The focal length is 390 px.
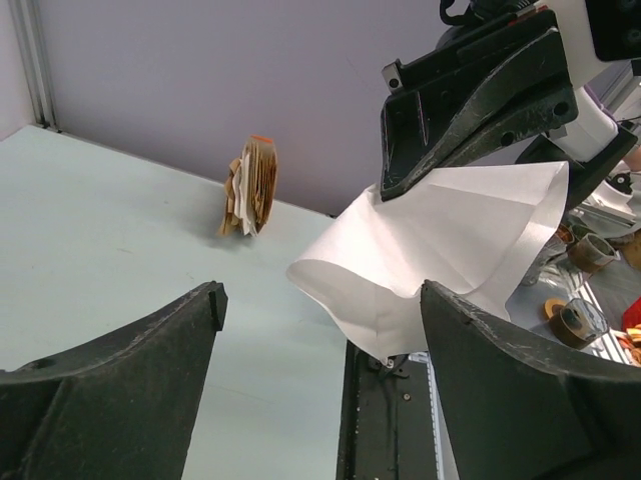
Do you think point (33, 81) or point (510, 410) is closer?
point (510, 410)

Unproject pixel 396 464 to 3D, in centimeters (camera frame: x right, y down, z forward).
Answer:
(9.6, 29.5, 51.6)

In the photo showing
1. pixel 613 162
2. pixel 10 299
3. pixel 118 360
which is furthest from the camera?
pixel 10 299

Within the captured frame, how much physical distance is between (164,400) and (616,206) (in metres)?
1.412

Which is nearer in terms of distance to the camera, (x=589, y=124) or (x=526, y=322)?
(x=589, y=124)

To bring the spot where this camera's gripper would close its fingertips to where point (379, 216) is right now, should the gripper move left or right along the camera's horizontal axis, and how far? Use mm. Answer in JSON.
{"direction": "right", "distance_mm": 28}

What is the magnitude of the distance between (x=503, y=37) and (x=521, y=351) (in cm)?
18.7

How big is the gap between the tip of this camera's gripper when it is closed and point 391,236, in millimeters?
48

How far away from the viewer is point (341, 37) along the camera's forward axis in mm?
683

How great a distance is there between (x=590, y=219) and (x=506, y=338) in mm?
1345

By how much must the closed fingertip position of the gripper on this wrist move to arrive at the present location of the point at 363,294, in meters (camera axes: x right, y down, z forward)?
(0.017, 0.003, 0.004)

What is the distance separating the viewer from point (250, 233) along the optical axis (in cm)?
71.3

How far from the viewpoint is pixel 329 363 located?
60.3 centimetres

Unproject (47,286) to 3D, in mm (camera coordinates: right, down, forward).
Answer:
(-395, 62, 554)

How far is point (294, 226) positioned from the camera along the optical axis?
0.808m

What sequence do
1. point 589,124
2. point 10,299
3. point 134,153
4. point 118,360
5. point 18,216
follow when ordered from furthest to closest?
1. point 134,153
2. point 18,216
3. point 10,299
4. point 589,124
5. point 118,360

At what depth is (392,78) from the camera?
9.64 inches

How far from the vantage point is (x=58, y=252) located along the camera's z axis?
1.963 ft

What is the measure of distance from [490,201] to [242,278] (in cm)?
55.9

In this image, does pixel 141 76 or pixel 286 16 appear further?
pixel 141 76

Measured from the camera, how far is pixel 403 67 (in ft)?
0.783

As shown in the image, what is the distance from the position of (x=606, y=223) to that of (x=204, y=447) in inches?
48.88

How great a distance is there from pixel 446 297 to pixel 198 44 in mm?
757

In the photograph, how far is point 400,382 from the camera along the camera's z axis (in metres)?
0.607

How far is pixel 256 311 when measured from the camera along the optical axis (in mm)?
632

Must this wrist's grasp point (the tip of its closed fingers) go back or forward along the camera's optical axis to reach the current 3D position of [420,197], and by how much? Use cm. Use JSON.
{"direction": "forward", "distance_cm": 3.2}

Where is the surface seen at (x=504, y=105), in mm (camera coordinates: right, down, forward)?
(98, -75, 212)
